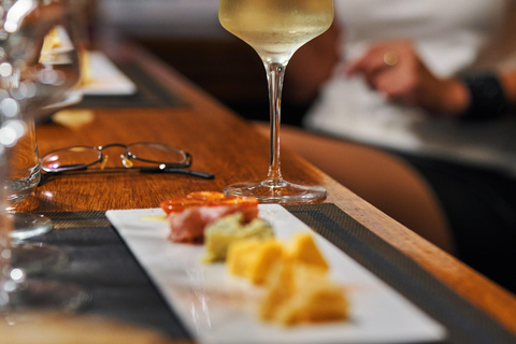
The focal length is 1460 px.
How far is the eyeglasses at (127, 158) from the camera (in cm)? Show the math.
Edges: (41, 169), (213, 174)
Physical size ≈ 14.8 cm
Size in pixels = √((213 − 41)² + (174 − 169)²) = 172 px
Depth = focal length × physical size / size in pixels = 1460 × 14.8 / 172 = 125.6 cm
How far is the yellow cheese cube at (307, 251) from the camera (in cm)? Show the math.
Edges: (286, 251), (328, 264)
Physical size ≈ 2.9 cm
Size in pixels = √((328 − 286)² + (264 − 251)²) = 44 px
Depth = focal length × physical size / size in pixels = 1460 × 2.9 / 44 = 96.2 cm
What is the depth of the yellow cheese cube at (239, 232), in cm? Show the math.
Edges: (201, 258), (271, 225)
Physical size ≈ 5.3 cm
Size in pixels = √((271 − 201)² + (258 − 225)²) = 77 px
Depth = focal length × physical size / size in pixels = 1460 × 5.3 / 77 = 100.5 cm
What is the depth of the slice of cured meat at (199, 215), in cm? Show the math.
Edges: (169, 224), (258, 201)
Physical size ≈ 6.5 cm
Size in pixels = √((258 − 169)² + (224 − 201)²) = 92 px
Depth = focal length × physical size / size in pixels = 1460 × 6.5 / 92 = 103.2 cm
